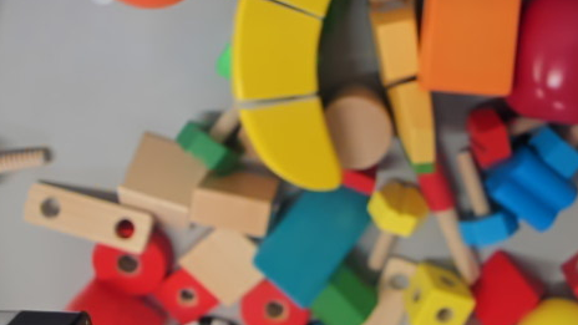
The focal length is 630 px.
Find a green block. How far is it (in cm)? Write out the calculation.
Location: (345, 303)
Opposite edges: (325, 288), (364, 319)
Size in the image = sqrt((364 - 325)^2 + (319 - 288)^2) = 50 px
Actual size ≈ 3.2 cm
Distance from the camera = focal length * actual size / size in the image = 630 * 3.2 / 50 = 40.3 cm
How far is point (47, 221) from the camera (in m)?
0.40
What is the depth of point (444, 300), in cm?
39.5
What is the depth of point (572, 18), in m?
0.31
